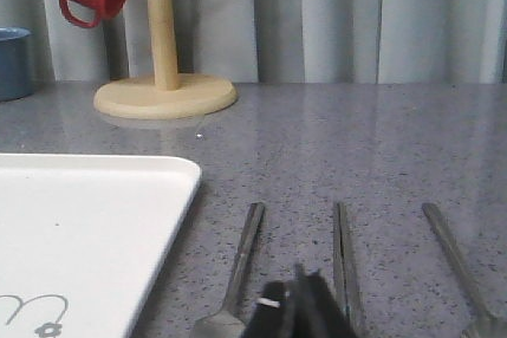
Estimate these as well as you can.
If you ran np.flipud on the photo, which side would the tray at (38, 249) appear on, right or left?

left

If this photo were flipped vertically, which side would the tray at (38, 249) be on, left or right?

left

